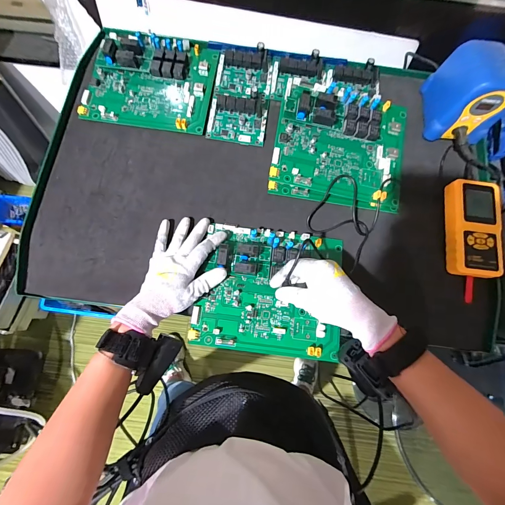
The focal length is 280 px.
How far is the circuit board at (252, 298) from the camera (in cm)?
38.3
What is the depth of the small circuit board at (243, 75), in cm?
47.4
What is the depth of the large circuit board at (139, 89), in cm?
46.1
